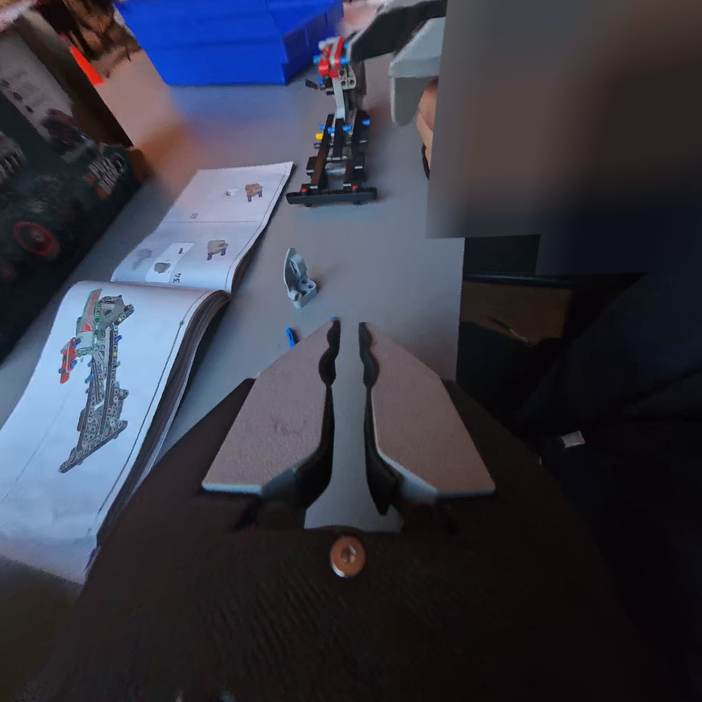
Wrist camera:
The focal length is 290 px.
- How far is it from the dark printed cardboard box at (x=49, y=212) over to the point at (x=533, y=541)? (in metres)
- Around 0.417 metres, point to point.
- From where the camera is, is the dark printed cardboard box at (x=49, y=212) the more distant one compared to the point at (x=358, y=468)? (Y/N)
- Y.
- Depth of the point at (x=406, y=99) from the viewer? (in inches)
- The depth is 7.7 inches.
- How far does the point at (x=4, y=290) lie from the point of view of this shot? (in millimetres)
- Roughly 246 millimetres from the viewpoint.
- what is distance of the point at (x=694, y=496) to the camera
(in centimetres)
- It's 14.5 centimetres away.
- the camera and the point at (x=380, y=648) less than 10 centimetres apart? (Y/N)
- Y.
